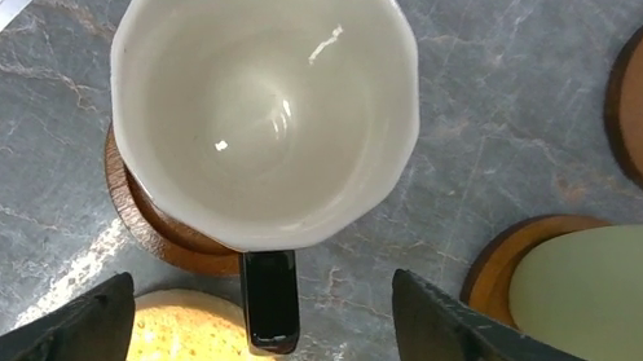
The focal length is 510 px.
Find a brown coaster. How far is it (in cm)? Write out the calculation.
Position in the image: (167, 240)
Edges: (105, 165), (215, 275)
Span in pixels = sqrt((215 - 105)**2 + (275 - 165)**2) = 156 px
Real span ~ 7.4 cm
Distance = focal length * real span / span in pixels = 510 * 7.4 / 156 = 24.2 cm
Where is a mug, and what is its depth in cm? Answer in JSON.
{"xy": [593, 291], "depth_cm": 19.8}
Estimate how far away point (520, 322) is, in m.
0.247
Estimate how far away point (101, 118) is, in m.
0.245
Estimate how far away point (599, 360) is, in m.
0.186
